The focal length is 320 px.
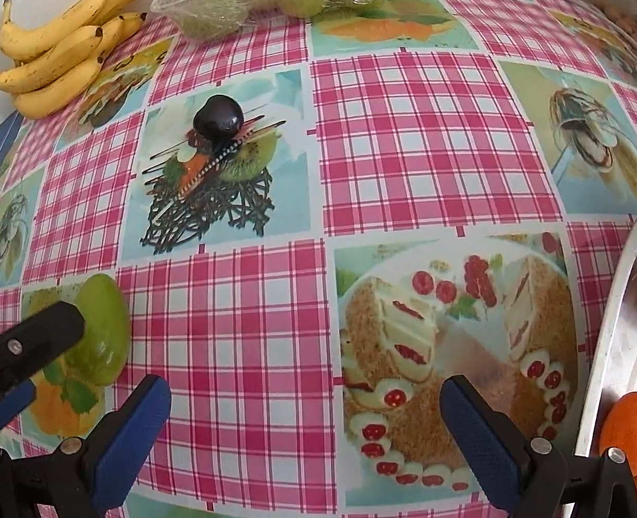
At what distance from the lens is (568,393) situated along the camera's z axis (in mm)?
105

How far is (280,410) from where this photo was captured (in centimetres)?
12.6

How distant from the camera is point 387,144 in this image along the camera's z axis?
0.508 ft

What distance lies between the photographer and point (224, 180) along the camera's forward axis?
0.544 ft

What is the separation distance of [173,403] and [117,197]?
13.7cm

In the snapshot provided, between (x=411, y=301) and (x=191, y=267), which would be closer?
(x=411, y=301)

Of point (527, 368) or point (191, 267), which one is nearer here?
point (527, 368)

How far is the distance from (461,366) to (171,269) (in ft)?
0.484

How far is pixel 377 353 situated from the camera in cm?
12.7

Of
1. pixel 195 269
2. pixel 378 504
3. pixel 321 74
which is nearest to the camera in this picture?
pixel 378 504

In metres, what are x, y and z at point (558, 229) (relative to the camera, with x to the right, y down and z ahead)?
(0.121, -0.018, 0.127)

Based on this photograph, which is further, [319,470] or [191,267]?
[191,267]

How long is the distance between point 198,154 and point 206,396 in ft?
0.447

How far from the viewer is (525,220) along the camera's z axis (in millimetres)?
132

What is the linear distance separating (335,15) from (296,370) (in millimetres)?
252

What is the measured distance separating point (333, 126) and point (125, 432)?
16.6 centimetres

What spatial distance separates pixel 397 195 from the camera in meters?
0.146

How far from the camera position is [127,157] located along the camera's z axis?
0.188m

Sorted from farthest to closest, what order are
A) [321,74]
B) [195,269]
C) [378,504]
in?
[321,74], [195,269], [378,504]

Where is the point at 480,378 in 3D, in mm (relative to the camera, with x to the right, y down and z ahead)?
(70, 49, 116)

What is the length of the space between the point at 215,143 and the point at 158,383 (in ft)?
0.457

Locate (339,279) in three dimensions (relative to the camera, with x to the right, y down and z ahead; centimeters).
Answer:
(0.9, 0.9, 13.8)

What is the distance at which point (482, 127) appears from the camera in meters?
0.150
